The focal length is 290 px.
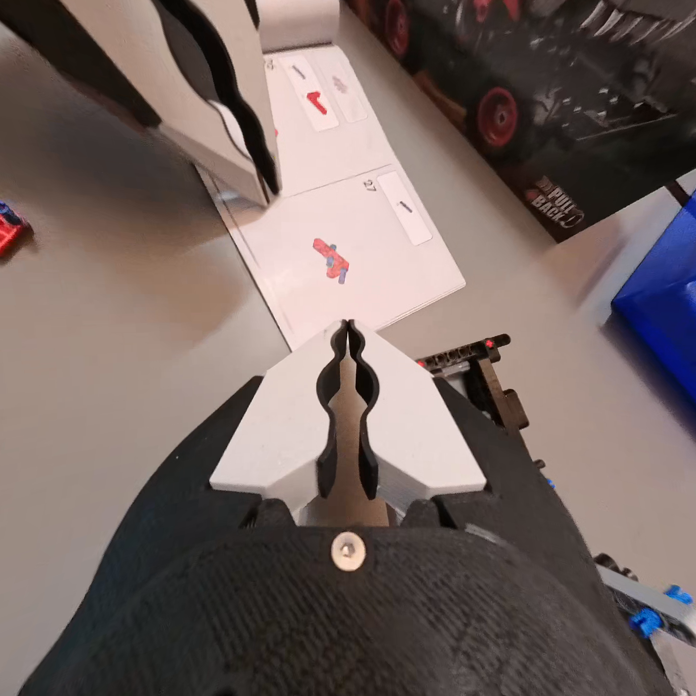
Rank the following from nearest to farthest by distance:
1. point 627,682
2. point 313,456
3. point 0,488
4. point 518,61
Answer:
point 627,682
point 313,456
point 0,488
point 518,61

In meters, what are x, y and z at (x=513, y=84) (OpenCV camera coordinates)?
(0.104, -0.165, 0.183)

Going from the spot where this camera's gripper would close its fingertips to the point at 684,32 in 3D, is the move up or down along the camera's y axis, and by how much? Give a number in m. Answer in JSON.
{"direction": "up", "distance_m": 0.126}

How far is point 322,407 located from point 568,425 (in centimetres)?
20.3

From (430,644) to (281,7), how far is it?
0.285m

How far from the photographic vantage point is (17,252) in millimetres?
140

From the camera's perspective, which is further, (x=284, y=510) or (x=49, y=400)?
(x=49, y=400)

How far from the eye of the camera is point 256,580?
46mm

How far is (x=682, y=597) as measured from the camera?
0.101 metres

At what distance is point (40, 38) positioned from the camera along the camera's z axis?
0.083 m

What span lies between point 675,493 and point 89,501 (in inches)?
14.50

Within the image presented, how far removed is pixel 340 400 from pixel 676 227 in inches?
13.00

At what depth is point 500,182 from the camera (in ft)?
0.742

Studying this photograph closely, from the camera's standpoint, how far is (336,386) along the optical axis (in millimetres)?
112

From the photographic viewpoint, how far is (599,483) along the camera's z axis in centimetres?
20.0

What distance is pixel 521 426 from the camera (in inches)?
6.54

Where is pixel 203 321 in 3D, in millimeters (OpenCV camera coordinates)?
(-77, -14, 156)

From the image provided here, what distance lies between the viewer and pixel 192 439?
2.90 inches

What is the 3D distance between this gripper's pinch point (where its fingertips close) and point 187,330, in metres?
0.084

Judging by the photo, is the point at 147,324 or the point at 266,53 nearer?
the point at 147,324

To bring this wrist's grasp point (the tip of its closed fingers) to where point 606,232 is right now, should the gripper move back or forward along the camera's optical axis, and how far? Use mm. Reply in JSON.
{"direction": "forward", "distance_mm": 94}

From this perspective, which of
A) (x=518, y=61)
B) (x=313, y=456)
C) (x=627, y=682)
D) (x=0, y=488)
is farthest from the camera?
(x=518, y=61)

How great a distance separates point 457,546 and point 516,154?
25.4 cm

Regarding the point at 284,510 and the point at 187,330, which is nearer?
the point at 284,510

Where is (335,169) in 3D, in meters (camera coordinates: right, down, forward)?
(-0.008, -0.116, 0.191)

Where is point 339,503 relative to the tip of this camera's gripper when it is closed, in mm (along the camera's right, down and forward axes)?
(-4, 98, 4)

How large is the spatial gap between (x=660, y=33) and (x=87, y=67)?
236mm
